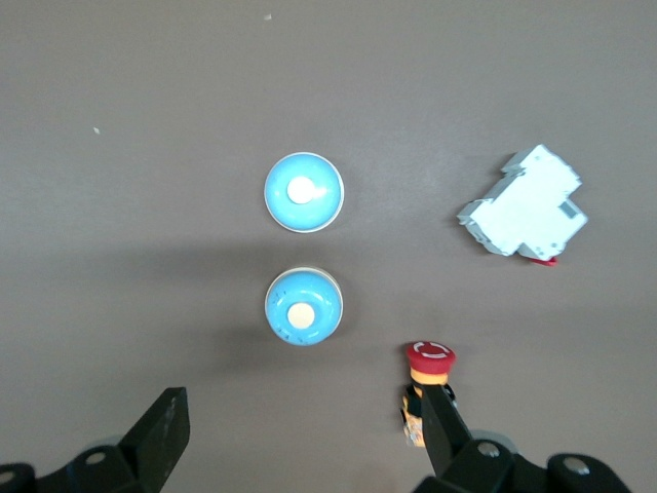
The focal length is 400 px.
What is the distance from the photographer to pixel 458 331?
32.9 cm

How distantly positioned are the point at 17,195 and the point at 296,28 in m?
0.265

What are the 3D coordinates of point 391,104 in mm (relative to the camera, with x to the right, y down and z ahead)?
(48, -114, 315)

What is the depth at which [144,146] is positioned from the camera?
32.0 cm

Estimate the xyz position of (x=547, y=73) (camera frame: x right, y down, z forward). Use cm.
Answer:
(17.1, -13.8, 31.1)

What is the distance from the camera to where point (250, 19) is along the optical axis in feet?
1.020

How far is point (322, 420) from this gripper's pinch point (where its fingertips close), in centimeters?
19.4

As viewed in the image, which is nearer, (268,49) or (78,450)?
(268,49)

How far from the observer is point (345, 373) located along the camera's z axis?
334 millimetres

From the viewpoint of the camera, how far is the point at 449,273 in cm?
32.5

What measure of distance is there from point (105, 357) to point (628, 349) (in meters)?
0.440

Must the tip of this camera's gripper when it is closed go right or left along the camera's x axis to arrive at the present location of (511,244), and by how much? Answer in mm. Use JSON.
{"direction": "right", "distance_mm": 143}

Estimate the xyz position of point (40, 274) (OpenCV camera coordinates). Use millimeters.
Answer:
(-243, 22, 329)

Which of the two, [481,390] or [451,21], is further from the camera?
[481,390]

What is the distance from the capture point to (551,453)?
337 mm

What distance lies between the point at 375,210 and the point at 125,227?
0.205 meters

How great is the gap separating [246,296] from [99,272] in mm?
125

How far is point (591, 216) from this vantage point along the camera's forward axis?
32.0 centimetres

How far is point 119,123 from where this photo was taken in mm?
319

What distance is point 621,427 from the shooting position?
33.4 cm

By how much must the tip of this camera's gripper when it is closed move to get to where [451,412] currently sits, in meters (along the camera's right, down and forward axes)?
(0.049, -0.008, -0.038)

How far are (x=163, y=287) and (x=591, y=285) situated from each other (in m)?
0.354

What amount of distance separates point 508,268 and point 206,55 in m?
0.297

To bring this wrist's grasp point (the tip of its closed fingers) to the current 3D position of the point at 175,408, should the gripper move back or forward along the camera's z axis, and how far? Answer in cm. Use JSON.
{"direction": "back", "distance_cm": 2.7}
